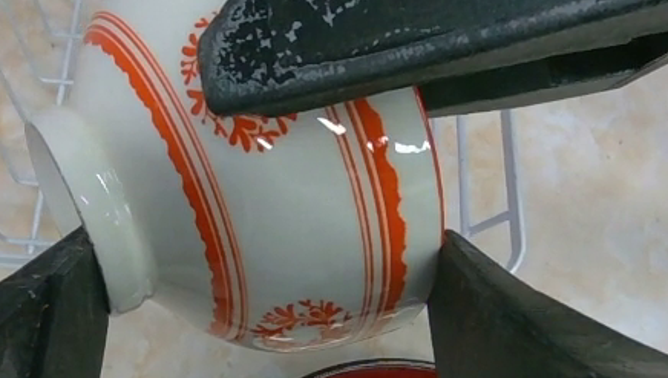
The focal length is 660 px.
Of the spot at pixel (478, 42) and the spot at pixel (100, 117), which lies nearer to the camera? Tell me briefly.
The spot at pixel (478, 42).
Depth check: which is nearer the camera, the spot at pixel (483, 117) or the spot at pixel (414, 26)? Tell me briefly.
That's the spot at pixel (414, 26).
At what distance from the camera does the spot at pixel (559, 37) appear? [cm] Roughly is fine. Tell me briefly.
Somewhere near 10 cm.
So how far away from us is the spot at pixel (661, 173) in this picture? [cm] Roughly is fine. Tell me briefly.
Roughly 40 cm.
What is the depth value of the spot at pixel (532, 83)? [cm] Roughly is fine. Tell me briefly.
Maybe 13 cm.
